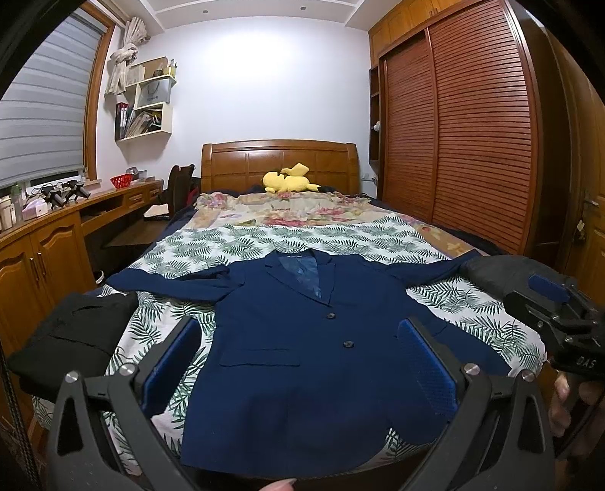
[request] closest to cam between pixel [184, 200] and pixel [426, 362]? Reply in plain English.
[reply] That's pixel [426, 362].
[request] closest to cam between pixel [204, 305] and pixel [370, 192]? Reply in plain English.
[reply] That's pixel [204, 305].
[request] closest to cam between pixel [314, 161] and pixel [283, 435]? Reply in plain English.
[reply] That's pixel [283, 435].
